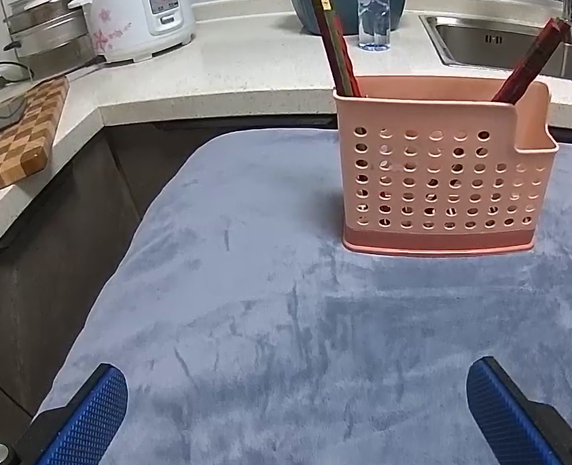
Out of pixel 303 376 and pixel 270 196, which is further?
pixel 270 196

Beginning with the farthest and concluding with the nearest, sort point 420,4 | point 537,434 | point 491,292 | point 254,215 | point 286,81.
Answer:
point 420,4 > point 286,81 > point 254,215 > point 491,292 > point 537,434

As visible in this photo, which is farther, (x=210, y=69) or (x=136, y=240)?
(x=210, y=69)

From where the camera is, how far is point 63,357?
1.886ft

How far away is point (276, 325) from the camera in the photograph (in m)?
0.32

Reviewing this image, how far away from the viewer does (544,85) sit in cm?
29.4

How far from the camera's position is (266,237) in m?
0.40

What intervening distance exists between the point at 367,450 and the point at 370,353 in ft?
0.25

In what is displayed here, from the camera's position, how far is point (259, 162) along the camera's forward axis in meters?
0.52

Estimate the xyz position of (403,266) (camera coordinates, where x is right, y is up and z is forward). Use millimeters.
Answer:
(101, -29, 350)

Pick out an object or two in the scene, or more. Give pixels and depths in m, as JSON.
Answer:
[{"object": "basket", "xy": [445, 180], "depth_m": 0.312}, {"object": "cloth", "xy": [360, 343], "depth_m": 0.296}]

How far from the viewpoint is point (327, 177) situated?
18.71 inches

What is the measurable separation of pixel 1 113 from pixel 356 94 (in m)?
0.68

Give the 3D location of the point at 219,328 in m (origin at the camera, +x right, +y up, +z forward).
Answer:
(-0.053, -0.076, 0.324)

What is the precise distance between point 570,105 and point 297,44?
50.4cm

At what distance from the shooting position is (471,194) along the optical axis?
0.32 m

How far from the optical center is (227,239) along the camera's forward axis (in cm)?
41.0
